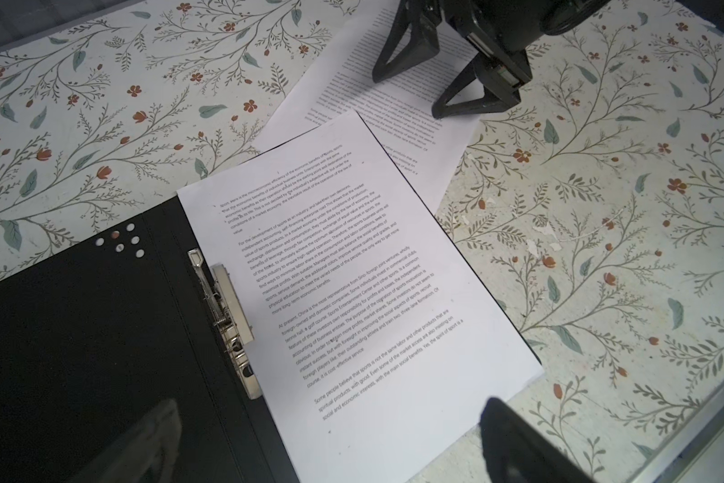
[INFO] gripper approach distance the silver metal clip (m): 0.150
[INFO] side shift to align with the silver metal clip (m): 0.085 left
